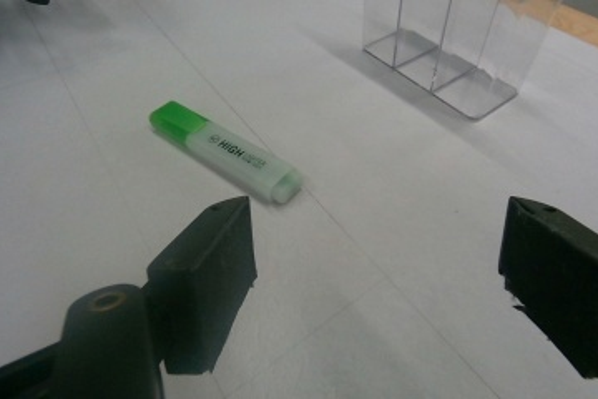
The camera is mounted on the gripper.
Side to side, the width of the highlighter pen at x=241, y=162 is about 2.3 centimetres.
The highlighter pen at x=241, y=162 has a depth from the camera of 21.6 centimetres.
